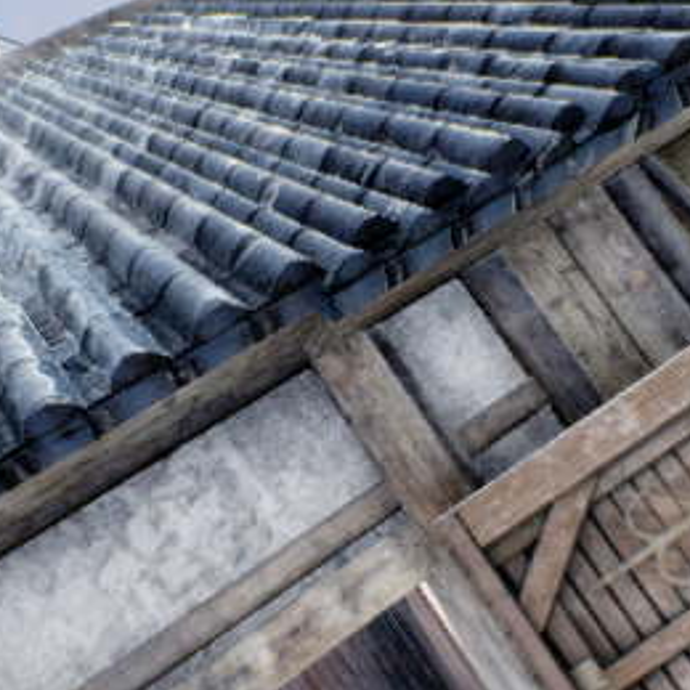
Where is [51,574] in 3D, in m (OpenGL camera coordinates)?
(-0.73, -0.57, -2.11)

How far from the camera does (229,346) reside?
1.76 metres

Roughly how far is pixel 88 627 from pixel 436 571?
3.06 feet

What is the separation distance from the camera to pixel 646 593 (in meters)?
2.12

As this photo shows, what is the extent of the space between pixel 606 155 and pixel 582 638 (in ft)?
3.95

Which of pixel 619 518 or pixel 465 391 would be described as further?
pixel 465 391

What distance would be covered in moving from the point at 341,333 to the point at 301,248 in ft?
0.87

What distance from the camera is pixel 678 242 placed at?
2.64m

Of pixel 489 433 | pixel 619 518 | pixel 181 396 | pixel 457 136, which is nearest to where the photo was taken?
pixel 181 396

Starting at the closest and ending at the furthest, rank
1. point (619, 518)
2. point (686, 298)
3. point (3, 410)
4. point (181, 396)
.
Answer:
point (3, 410), point (181, 396), point (619, 518), point (686, 298)

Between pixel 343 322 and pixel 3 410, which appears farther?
pixel 343 322

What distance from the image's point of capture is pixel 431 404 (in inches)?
93.0

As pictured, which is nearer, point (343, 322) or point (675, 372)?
point (343, 322)

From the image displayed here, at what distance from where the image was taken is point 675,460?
7.11 feet

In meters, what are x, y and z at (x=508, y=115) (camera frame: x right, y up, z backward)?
(0.40, 0.56, -2.09)

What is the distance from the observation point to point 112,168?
9.19ft

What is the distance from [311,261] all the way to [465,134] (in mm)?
520

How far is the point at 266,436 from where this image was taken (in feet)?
7.54

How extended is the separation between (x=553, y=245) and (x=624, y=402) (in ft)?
2.03

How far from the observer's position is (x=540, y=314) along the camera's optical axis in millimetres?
2494

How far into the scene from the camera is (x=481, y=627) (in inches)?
89.1

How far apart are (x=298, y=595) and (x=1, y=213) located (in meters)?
1.56

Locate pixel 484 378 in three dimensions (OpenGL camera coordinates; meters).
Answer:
(0.41, -0.10, -2.45)
